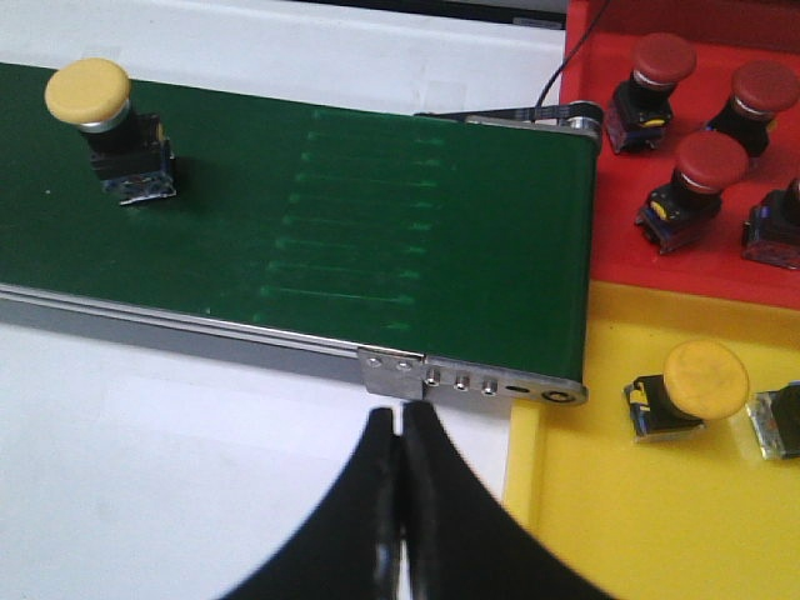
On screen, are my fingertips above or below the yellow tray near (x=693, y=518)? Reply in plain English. The fingertips appear above the yellow tray near (x=693, y=518) in the picture.
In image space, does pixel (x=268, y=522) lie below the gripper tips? Yes.
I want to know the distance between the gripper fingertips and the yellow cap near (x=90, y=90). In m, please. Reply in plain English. Straight-line range from the fingertips to the yellow cap near (x=90, y=90): 0.265 meters.
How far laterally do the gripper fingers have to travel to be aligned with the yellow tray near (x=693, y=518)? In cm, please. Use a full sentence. The lateral move that lines the hand up with the yellow tray near (x=693, y=518) is 15.4 centimeters right.
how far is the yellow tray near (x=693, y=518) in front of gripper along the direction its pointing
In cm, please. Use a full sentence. The along-axis distance from the fingertips to the yellow tray near (x=693, y=518) works out to 16.9 centimeters.
